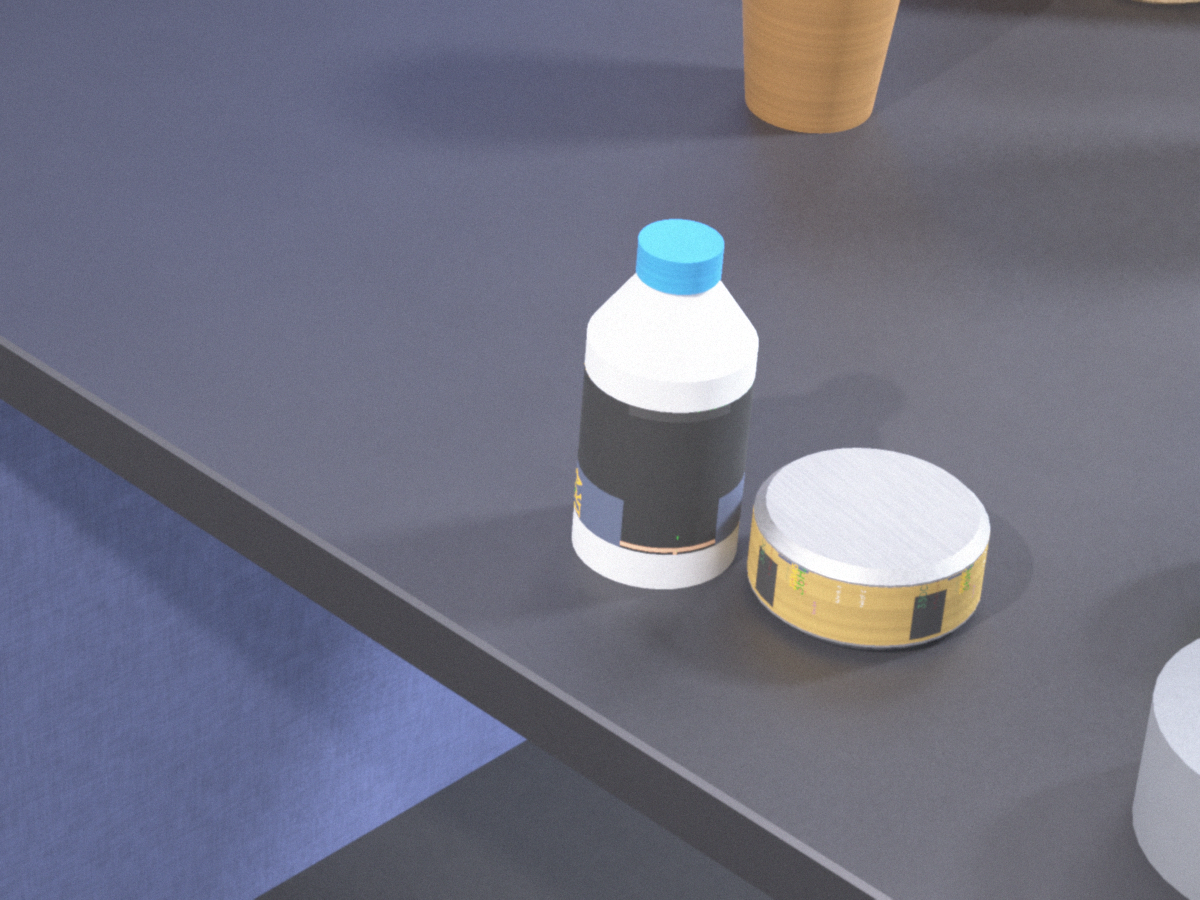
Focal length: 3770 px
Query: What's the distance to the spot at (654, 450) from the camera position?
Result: About 1.33 m.
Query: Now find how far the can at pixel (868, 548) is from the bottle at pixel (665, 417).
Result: About 0.09 m.
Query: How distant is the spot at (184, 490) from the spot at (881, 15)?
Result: About 0.40 m.
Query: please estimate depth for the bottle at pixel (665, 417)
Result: About 1.32 m.
